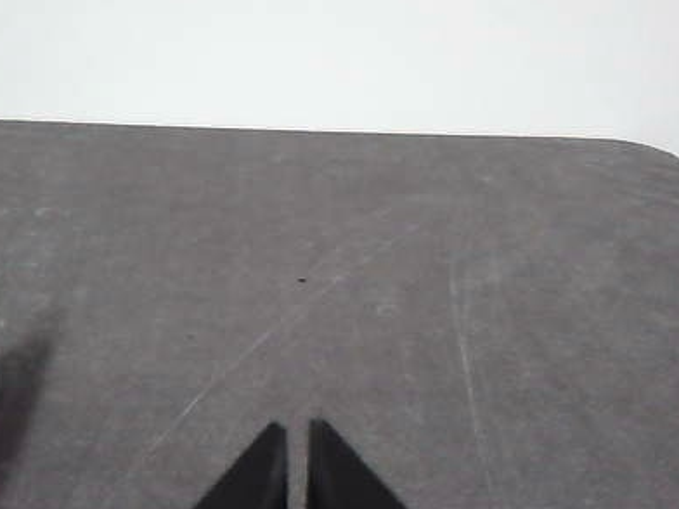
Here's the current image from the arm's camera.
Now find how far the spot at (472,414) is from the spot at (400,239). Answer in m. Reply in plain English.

About 0.191 m apart.

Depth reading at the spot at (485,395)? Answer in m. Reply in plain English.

It's 0.386 m away.

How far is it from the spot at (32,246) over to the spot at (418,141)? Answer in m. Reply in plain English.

Roughly 0.391 m.

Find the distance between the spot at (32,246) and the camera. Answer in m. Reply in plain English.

Close to 0.481 m.

